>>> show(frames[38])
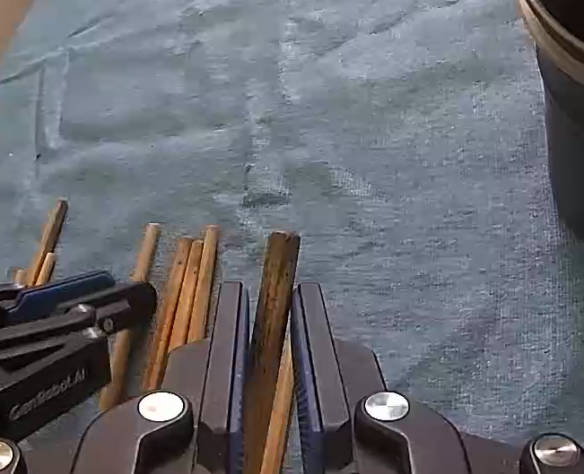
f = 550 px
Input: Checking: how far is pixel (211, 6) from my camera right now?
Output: 329 mm
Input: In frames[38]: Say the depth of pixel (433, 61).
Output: 237 mm
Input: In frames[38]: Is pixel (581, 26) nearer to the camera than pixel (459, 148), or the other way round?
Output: pixel (581, 26)
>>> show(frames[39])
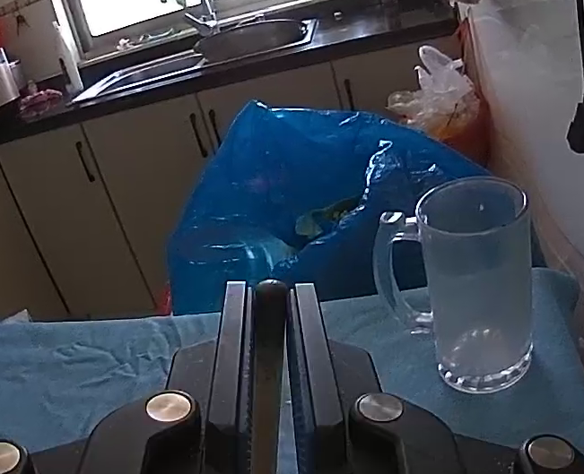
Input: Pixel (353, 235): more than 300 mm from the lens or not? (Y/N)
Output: Y
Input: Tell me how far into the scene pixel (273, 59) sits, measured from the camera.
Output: 1353 mm
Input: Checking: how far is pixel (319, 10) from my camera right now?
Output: 1757 mm
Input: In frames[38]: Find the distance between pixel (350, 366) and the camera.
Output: 95 mm
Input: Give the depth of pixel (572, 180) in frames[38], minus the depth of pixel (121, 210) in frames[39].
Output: -1470 mm
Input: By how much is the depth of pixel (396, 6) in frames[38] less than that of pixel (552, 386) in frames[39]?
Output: 123 mm
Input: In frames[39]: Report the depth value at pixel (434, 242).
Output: 363 mm
